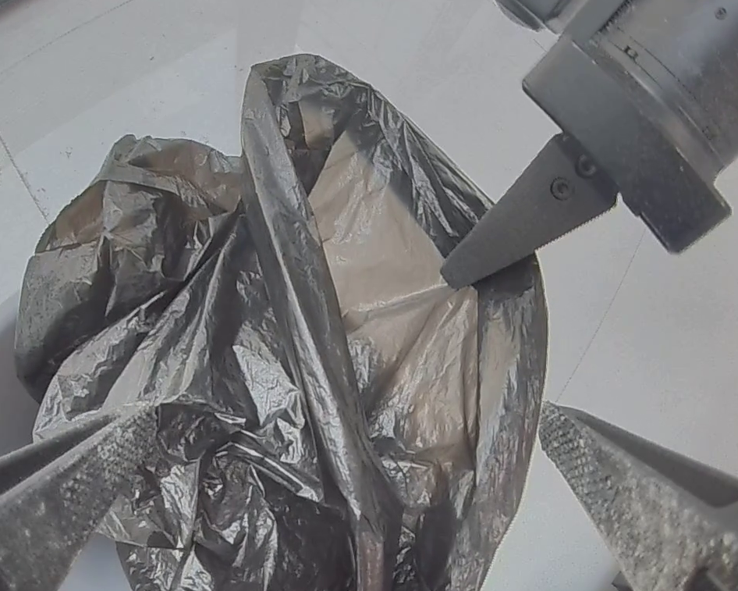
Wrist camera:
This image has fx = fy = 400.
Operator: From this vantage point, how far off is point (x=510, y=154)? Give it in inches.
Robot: Approximately 21.6 inches.
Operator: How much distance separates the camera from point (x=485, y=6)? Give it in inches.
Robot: About 24.0 inches from the camera.
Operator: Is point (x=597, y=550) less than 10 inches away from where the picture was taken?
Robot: no
